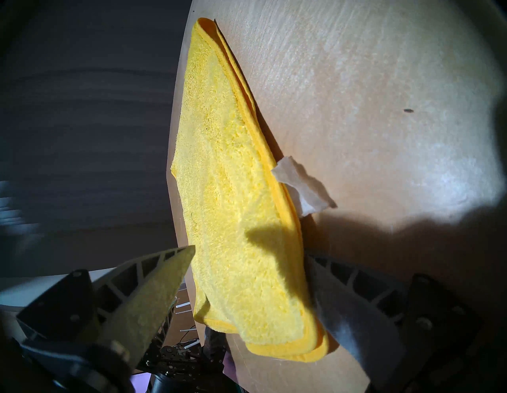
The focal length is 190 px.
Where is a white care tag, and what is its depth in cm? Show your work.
Location: (302, 190)
Endpoints: (289, 195), (316, 178)
Size in the image = sqrt((316 - 289)^2 + (195 - 178)^2) = 32 px
Real size ≈ 1.7 cm
Distance from the camera = focal length * real size / size in the image = 190 * 1.7 / 32 = 10.1 cm
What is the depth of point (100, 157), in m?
1.156
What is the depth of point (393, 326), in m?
0.046
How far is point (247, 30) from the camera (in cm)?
14.1
